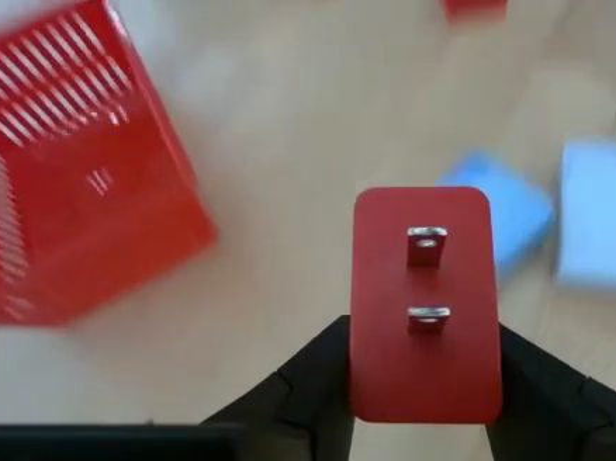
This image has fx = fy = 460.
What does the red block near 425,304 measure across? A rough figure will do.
My estimate is 1 inch.
